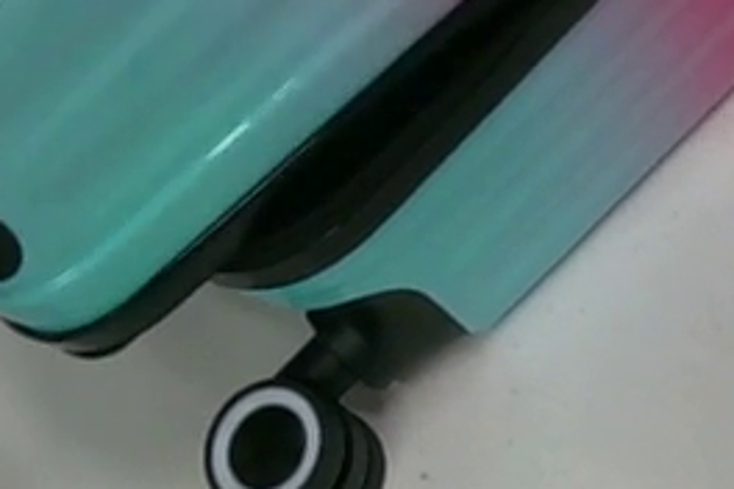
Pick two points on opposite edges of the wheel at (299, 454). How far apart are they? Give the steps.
Real size ≈ 6.8 cm
Opposite edges: (206, 442), (385, 466)
Size in the image = √((385 − 206)² + (466 − 442)²) = 181 px
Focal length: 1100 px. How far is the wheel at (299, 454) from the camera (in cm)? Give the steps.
Depth = focal length × real size ÷ size in the image = 1100 × 6.8 ÷ 181 = 41.3 cm
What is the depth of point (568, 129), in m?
0.370
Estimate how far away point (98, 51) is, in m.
0.278
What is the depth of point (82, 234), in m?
0.311
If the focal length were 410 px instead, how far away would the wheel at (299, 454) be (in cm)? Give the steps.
Depth = focal length × real size ÷ size in the image = 410 × 6.8 ÷ 181 = 15.4 cm
